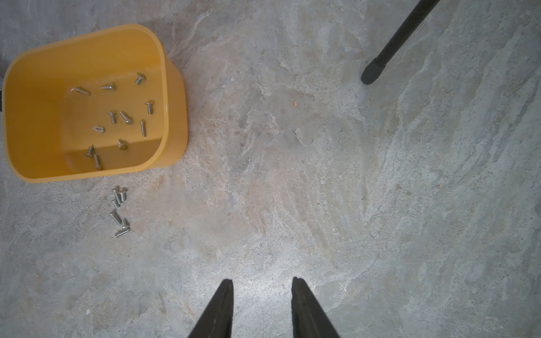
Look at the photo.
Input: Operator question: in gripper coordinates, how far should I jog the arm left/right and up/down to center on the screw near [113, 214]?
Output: left by 23.7 centimetres, down by 9.2 centimetres
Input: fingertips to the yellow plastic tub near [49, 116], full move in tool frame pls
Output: left by 34.3 centimetres, up by 3.6 centimetres, forward by 24.8 centimetres
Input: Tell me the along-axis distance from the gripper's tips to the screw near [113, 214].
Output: 18.1 centimetres
